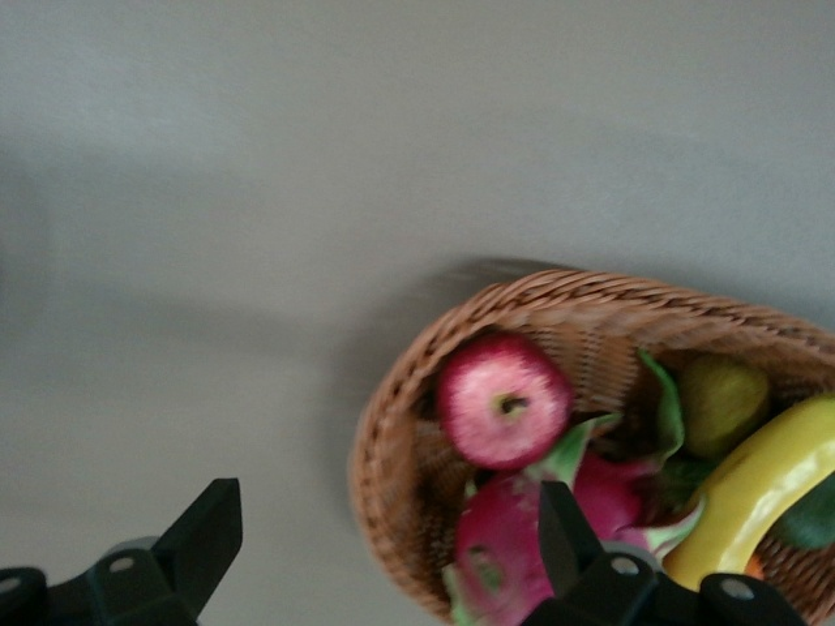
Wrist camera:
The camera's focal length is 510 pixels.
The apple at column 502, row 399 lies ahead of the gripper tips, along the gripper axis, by 90 mm.
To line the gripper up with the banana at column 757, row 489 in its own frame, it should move 195 mm right and 42 mm down.
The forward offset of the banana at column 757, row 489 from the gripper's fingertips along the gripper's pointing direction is 109 mm.
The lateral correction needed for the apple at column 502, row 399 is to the right.
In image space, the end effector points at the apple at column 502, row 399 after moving up.
